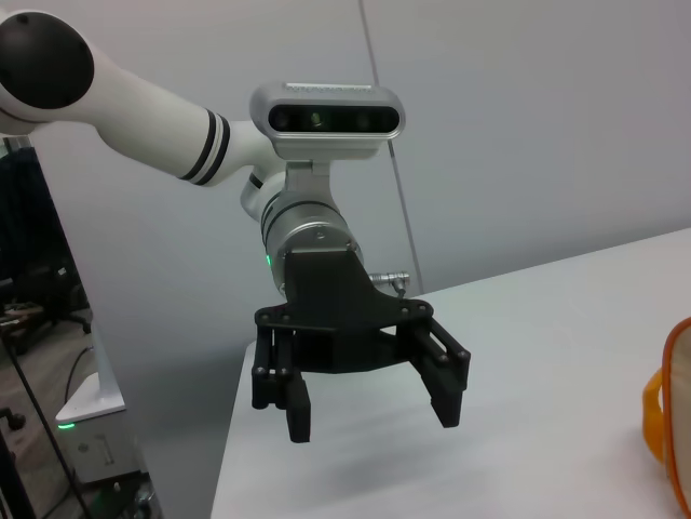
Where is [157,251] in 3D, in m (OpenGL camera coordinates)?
(-0.259, 0.013, -0.867)

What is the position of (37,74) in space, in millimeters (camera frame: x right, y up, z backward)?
(-205, 121, -428)

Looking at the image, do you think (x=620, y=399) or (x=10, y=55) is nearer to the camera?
(x=10, y=55)

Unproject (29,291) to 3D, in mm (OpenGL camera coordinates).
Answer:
(-2061, -193, -4211)

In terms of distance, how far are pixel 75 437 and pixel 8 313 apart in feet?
8.169

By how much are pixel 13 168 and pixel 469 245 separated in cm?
381.1

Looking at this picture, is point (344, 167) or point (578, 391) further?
point (344, 167)

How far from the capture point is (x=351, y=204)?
0.881 m

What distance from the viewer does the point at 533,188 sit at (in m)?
0.893

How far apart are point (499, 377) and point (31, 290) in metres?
4.197

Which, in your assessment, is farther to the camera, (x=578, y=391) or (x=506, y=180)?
(x=506, y=180)

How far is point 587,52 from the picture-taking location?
845 millimetres

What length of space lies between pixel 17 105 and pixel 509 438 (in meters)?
0.436

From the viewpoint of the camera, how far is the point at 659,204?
0.909m

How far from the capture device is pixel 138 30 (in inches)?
31.32

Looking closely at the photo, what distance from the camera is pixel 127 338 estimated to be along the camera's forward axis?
895 mm

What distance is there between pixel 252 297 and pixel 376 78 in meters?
0.334

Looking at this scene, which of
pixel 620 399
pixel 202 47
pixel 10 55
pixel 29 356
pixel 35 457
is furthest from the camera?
pixel 29 356

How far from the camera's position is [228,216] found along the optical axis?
0.862 m

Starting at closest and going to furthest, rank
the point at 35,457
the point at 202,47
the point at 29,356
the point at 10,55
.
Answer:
the point at 10,55
the point at 202,47
the point at 35,457
the point at 29,356

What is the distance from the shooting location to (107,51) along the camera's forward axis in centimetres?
80.0

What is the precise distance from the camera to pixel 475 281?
2.945 feet

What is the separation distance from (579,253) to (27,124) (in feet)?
2.358
